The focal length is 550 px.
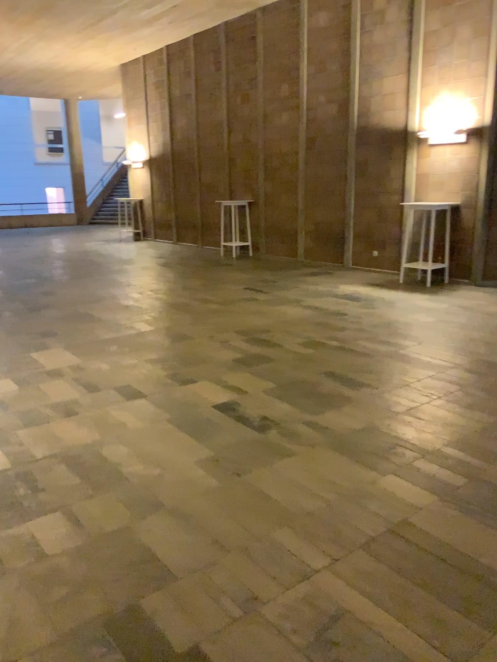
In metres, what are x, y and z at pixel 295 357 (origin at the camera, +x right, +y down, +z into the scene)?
(0.41, 0.29, 4.76)

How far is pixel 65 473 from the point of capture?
2.93m

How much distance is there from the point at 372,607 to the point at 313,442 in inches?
51.8

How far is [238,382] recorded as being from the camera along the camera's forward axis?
165 inches

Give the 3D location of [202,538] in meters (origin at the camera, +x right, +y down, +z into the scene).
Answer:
(-0.20, 0.93, 2.38)

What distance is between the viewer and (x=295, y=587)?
6.84ft

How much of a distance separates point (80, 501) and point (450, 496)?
5.91 ft

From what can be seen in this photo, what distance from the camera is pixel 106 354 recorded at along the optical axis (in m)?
4.84

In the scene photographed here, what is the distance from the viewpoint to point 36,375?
4.38 meters

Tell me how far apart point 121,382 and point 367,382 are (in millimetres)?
1879

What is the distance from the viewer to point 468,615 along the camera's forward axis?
1.95 metres

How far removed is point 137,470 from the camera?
116 inches

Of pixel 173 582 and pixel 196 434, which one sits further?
pixel 196 434

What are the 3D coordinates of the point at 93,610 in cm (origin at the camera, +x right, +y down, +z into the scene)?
(-56, 103, 198)

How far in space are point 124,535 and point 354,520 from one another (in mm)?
1031

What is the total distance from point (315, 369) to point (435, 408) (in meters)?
1.05

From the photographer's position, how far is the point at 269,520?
2512 millimetres

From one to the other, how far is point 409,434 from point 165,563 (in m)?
1.76

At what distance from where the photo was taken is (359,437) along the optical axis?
332 centimetres
